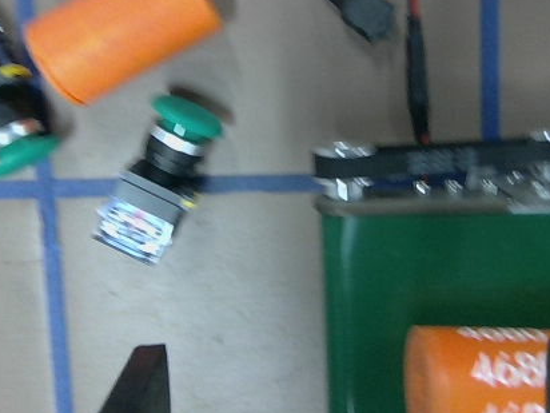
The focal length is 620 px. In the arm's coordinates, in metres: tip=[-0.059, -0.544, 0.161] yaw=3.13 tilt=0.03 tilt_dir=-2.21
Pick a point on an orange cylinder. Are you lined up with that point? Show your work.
Orange cylinder: at (150, 10)
Going straight down, the gripper lands at: (330, 248)
Gap right in the picture: about -0.078 m
Gap up in the picture: about 0.104 m
Picture right, in the arm's axes = (cos(yaw), sin(yaw)) = (cos(3.13), sin(3.13)) = (-1.000, 0.012)
Picture up, in the arm's axes = (-sin(yaw), cos(yaw)) = (-0.012, -1.000)
Move = gap right * picture right + gap up * picture up = -0.078 * (-1.000, 0.012) + 0.104 * (-0.012, -1.000) = (0.077, -0.105) m
Target = tip + move = (-0.059, -0.544) + (0.077, -0.105) = (0.018, -0.649) m
Distance to move = sqrt(0.077^2 + (-0.105)^2) = 0.130 m
Lined up (within 0.02 m)? 0.130 >= 0.02, so no
